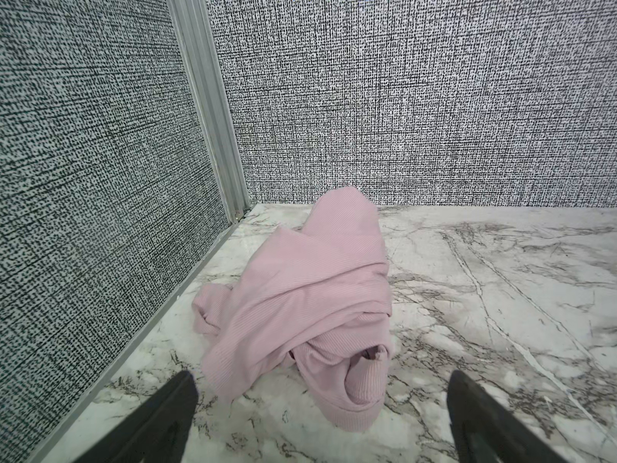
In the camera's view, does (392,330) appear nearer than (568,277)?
Yes

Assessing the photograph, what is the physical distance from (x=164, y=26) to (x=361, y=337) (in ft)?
1.572

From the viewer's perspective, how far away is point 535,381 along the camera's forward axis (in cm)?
19.7

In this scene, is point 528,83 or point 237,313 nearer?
point 237,313

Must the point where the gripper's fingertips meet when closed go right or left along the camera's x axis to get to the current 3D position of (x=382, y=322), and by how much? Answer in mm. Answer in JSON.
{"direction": "right", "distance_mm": 61}

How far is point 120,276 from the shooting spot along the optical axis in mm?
328

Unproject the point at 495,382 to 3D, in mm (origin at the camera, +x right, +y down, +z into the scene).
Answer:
(150, 113, 200)

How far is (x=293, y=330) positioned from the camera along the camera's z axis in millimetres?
209

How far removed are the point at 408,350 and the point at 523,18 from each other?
0.436 meters

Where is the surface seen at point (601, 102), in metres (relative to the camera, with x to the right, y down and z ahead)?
(0.427, -0.176, 0.365)

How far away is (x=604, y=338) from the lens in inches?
8.57

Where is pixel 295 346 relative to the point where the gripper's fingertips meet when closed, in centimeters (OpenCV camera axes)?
(-1.2, 3.5, 11.6)

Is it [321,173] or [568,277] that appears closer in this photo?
[568,277]

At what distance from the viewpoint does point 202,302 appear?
27.6cm

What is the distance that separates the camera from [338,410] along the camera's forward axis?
177 mm

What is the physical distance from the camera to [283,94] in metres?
0.458

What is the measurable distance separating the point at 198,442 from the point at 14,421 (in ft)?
0.599

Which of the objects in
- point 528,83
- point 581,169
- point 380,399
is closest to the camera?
point 380,399

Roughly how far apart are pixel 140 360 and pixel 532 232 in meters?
0.503

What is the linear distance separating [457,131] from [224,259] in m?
0.420

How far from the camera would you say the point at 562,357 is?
20.9 cm

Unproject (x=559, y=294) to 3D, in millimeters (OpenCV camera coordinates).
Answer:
(266, 62, 262)

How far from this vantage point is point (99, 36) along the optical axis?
30.2 cm

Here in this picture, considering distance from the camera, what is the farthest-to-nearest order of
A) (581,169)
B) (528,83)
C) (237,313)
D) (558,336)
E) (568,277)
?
1. (581,169)
2. (528,83)
3. (568,277)
4. (558,336)
5. (237,313)

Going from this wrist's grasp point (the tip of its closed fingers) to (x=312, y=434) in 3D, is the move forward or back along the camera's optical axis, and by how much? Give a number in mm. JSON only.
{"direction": "forward", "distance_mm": 94}

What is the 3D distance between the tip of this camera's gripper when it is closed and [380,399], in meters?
0.110

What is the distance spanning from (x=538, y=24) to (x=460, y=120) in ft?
0.438
